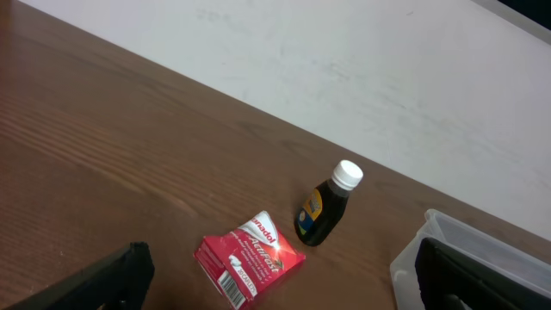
> Where is the bottle left-right relative to the gripper fingers, and how far in m? Number only. Positive means right.
+0.050
> By how much should the gripper move forward to bring its tips level with the bottle in m? Number only.
0.191
